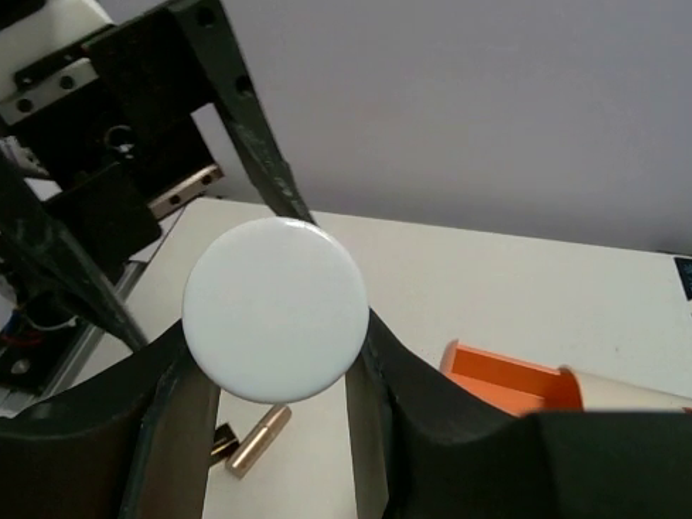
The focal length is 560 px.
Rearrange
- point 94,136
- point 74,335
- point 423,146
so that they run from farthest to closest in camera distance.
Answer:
point 423,146
point 74,335
point 94,136

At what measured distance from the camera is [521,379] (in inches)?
14.53

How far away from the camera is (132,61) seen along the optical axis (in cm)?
23.4

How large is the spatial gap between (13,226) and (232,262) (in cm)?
16.3

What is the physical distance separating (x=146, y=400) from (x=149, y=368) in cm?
1.5

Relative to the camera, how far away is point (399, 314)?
0.660 meters

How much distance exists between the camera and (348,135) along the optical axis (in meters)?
0.759

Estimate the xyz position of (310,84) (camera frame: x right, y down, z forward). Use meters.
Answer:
(-0.047, -0.229, 0.718)

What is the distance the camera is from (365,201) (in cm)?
82.9

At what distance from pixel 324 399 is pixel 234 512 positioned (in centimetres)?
14.1

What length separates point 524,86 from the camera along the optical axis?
2.191 feet

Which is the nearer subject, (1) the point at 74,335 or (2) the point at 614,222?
(1) the point at 74,335

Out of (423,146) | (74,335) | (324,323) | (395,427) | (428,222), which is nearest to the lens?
(395,427)

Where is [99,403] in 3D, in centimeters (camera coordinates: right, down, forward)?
(-3.4, 2.0, 7.5)

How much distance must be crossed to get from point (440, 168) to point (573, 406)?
1.521 feet

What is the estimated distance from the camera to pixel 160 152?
27.5 centimetres

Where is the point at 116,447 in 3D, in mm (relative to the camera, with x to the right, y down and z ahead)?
(-26, 21, 60)

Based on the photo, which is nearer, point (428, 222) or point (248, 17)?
point (248, 17)

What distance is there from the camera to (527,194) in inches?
30.26

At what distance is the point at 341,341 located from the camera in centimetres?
9.5

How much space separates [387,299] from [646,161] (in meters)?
0.365

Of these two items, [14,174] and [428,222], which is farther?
[428,222]

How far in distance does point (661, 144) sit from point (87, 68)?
672mm
